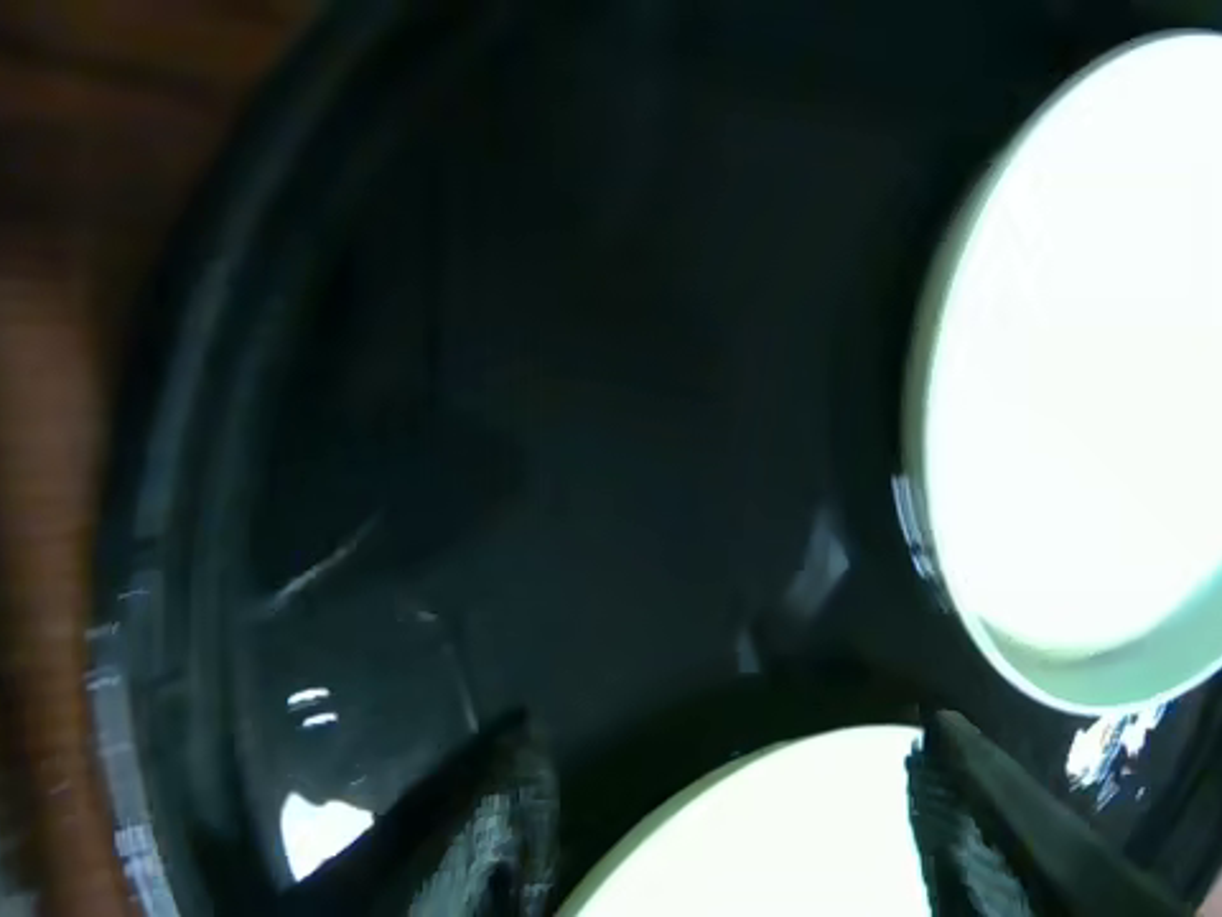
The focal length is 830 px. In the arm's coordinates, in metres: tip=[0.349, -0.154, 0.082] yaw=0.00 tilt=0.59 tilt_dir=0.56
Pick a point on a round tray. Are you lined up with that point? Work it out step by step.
Round tray: pixel (505, 462)
Spot straight below the gripper: (518, 566)
Error right in the picture ≈ -0.002 m
Error up in the picture ≈ 0.022 m
Picture right, in the arm's axes = (cos(yaw), sin(yaw)) = (cos(0.00), sin(0.00)) = (1.000, 0.000)
Picture up, in the arm's axes = (-sin(yaw), cos(yaw)) = (0.000, 1.000)
Move = error right * picture right + error up * picture up = -0.002 * (1.000, 0.000) + 0.022 * (0.000, 1.000) = (-0.002, 0.022) m
Target = tip + move = (0.349, -0.154) + (-0.002, 0.022) = (0.347, -0.132) m
Length of the move = sqrt((-0.002)^2 + 0.022^2) = 0.022 m
Lined up (within 0.02 m)? 0.022 >= 0.02, so no
